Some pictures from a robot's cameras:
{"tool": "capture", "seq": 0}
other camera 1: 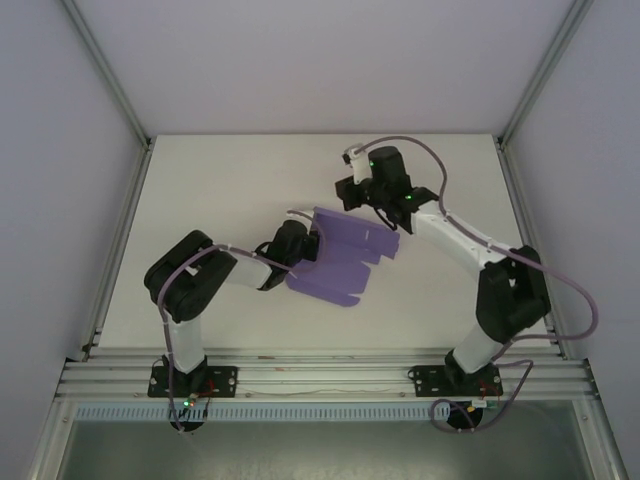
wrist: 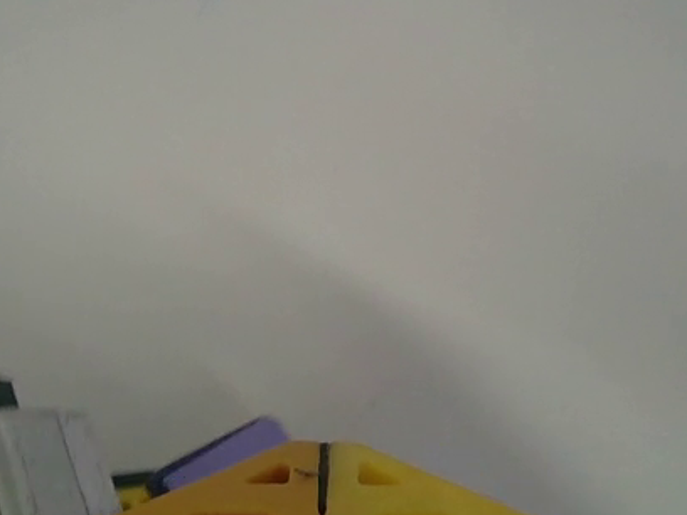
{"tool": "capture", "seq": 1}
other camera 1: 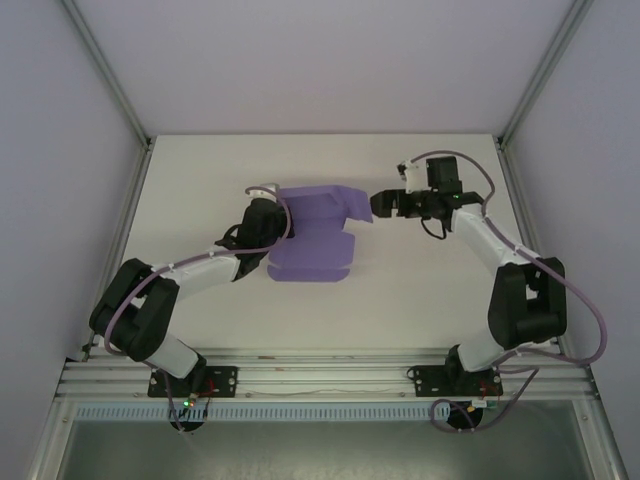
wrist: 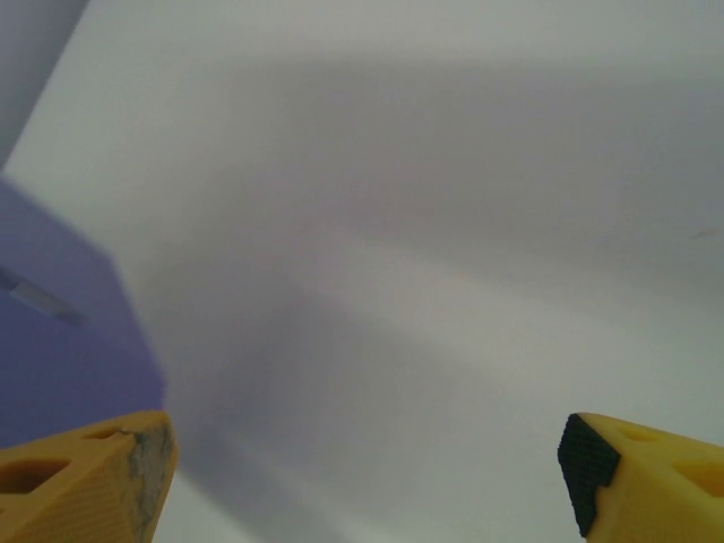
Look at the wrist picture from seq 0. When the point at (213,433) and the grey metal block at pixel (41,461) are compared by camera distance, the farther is the point at (213,433).
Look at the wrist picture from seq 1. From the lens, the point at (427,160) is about 0.285 metres away.
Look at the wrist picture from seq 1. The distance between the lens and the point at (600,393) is 0.205 metres.
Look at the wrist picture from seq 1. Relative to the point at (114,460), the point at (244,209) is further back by 0.279 metres.
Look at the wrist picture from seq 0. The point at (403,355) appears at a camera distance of 0.311 metres.
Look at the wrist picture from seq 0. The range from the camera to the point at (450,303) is 0.319 metres.
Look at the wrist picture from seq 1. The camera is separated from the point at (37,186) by 0.546 metres.
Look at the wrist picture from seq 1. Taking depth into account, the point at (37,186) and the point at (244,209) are 0.371 metres apart.
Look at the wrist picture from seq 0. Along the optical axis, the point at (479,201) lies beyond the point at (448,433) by 0.052 metres.
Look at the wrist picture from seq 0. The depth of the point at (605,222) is 0.323 metres.
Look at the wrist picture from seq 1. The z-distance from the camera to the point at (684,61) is 0.226 metres.
